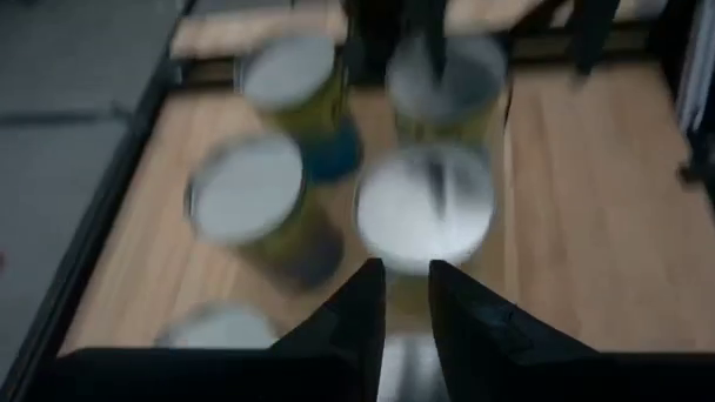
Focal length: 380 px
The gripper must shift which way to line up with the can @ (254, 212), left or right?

left

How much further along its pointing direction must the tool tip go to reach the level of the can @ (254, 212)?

0.087m

